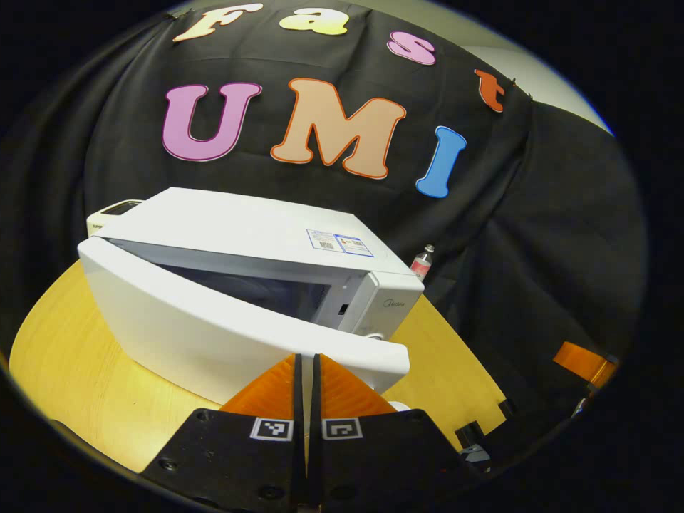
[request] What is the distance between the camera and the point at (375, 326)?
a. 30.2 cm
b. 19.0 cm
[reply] a.
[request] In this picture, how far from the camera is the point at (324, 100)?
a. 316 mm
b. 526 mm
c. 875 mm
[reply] b.
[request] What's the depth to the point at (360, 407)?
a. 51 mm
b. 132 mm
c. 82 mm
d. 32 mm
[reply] c.
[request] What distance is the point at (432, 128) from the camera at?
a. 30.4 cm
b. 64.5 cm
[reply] b.
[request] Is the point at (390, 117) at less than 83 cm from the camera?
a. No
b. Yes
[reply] b.
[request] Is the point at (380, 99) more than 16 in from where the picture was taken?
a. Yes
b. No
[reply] a.
